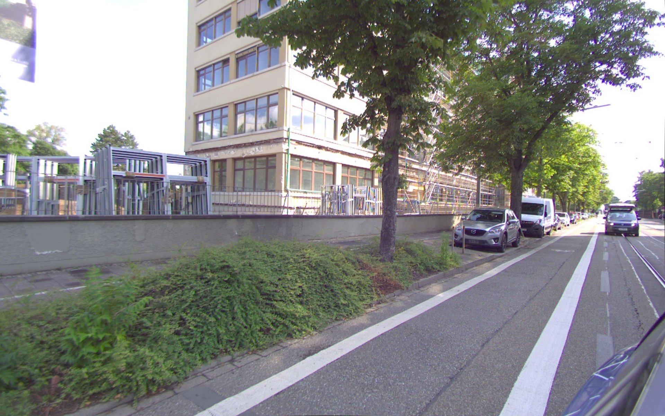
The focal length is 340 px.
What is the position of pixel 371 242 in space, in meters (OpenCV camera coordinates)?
(1.11, 0.93, 8.81)

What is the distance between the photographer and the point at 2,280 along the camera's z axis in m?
5.67

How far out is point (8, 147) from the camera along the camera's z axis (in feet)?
203

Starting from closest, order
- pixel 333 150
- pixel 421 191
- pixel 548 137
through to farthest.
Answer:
pixel 548 137, pixel 333 150, pixel 421 191

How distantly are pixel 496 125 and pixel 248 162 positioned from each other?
1935cm

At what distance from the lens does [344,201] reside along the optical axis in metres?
22.6

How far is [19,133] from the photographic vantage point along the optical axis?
67.3 meters

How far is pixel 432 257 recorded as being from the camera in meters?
8.39

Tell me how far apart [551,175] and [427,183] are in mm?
10898

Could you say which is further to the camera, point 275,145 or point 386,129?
point 275,145

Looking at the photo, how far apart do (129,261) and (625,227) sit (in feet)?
93.9

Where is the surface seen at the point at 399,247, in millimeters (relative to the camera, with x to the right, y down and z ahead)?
(1844, 1056, 8816)

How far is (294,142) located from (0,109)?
67.7 ft

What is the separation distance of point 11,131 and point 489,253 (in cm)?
8366

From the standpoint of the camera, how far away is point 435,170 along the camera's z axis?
1689 inches

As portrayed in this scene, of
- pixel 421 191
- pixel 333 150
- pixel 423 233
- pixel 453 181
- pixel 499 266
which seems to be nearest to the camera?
pixel 499 266

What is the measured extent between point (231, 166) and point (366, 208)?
1544 centimetres

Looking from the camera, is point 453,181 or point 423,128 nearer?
point 423,128

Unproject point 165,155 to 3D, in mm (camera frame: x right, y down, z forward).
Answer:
(-4344, -1258, 9177)

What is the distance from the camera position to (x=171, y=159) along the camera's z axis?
31.5 ft

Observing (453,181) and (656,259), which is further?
(453,181)

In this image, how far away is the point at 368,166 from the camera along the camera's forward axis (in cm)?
818

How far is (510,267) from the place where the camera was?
30.5 feet
